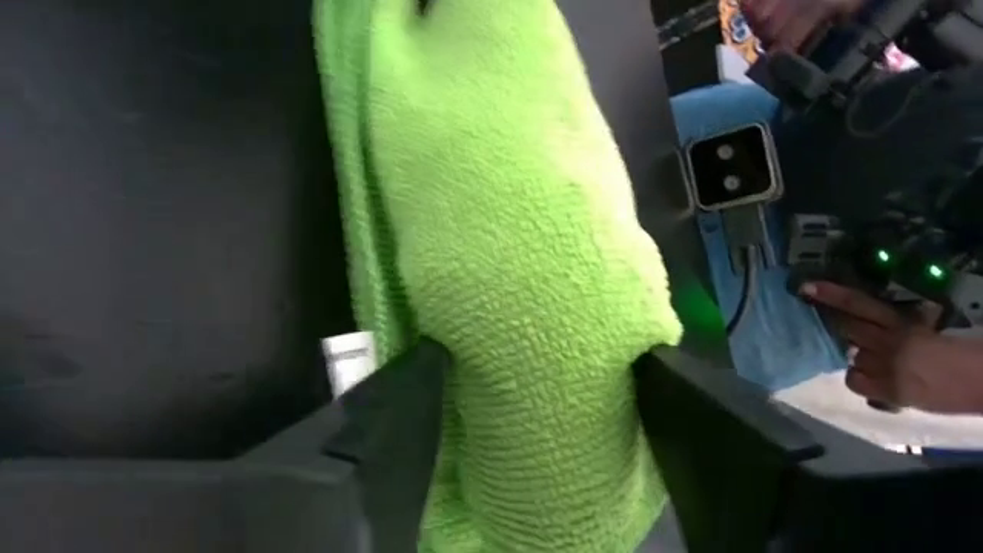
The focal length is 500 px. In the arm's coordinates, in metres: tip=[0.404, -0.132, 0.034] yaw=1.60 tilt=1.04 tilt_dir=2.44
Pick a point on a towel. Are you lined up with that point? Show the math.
Towel: pixel (509, 263)
Going straight down, the gripper lands at: (541, 367)
Offset right in the picture ≈ -0.021 m
Offset up in the picture ≈ 0.017 m
Picture right, in the arm's axes = (cos(yaw), sin(yaw)) = (cos(1.60), sin(1.60)) = (-0.029, 1.000)
Picture up, in the arm's axes = (-sin(yaw), cos(yaw)) = (-1.000, -0.029)
Move = offset right · picture right + offset up · picture up = -0.021 · (-0.029, 1.000) + 0.017 · (-1.000, -0.029) = (-0.016, -0.021) m
New position = tip + move = (0.404, -0.132) + (-0.016, -0.021) = (0.388, -0.153) m
Length of the move = √((-0.016)² + (-0.021)²) = 0.026 m
Lined up (within 0.02 m)? 0.026 ≥ 0.02, so no
